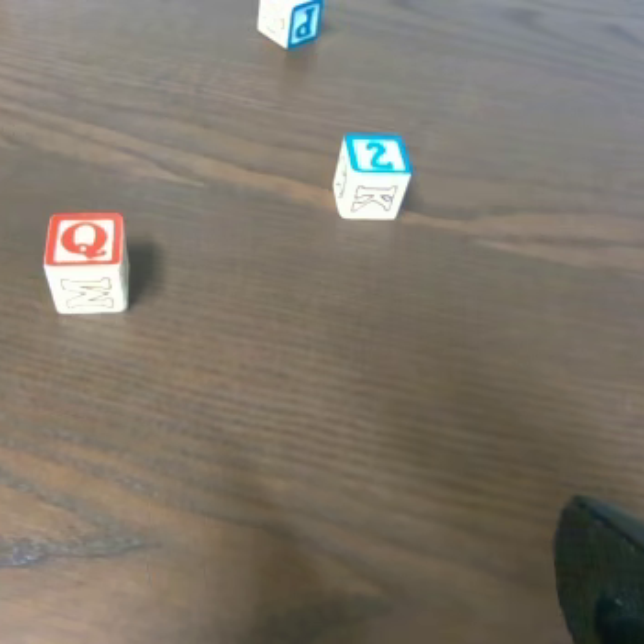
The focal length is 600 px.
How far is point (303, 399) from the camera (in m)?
0.24
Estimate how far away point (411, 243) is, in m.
0.30
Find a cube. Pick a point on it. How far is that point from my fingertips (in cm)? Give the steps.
Where the fingertips would meet: pixel (255, 546), depth ≈ 9.5 cm
Cube: pixel (85, 263), depth ≈ 23.4 cm
Ahead = object depth − fingertip depth = 23.4 − 9.5 = 13.9 cm
Right of the fingertips ≈ -6.7 cm
Down from the fingertips ≈ -6.0 cm
Straight-line distance = √(ahead² + right² + down²) = √(13.9² + (-6.7)² + (-6.0)²) = 16.6 cm
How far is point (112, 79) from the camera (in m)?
0.36
